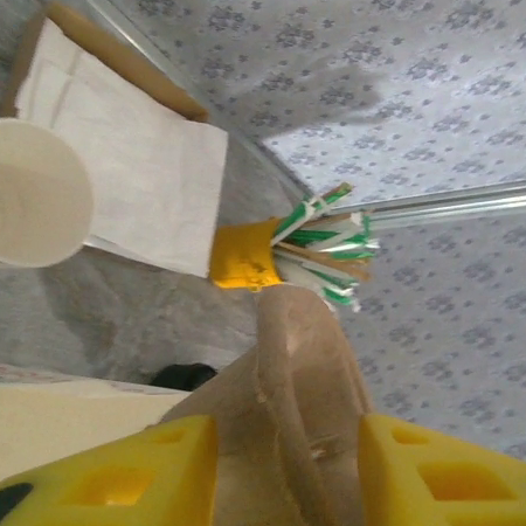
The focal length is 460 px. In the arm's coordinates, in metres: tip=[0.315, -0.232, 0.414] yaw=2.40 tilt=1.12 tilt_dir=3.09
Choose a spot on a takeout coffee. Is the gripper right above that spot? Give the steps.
Takeout coffee: pixel (0, 192)
Spot straight below the gripper: (270, 438)
Gap right in the image ≈ 0.079 m, ignoring height (the point only appears left of the landing spot because of the viewpoint)
Gap up in the image ≈ 0.134 m
Image right, in the arm's axes = (cos(yaw), sin(yaw)) = (cos(2.40), sin(2.40)) = (-0.737, 0.675)
Image up, in the arm's axes = (-sin(yaw), cos(yaw)) = (-0.675, -0.737)
Move = gap right * image right + gap up * image up = 0.079 * (-0.737, 0.675) + 0.134 * (-0.675, -0.737) = (-0.149, -0.045) m
Goal = tip + move = (0.315, -0.232) + (-0.149, -0.045) = (0.166, -0.277) m
Distance to move = sqrt((-0.149)^2 + (-0.045)^2) = 0.156 m
Lined up (within 0.02 m)? 0.156 >= 0.02, so no
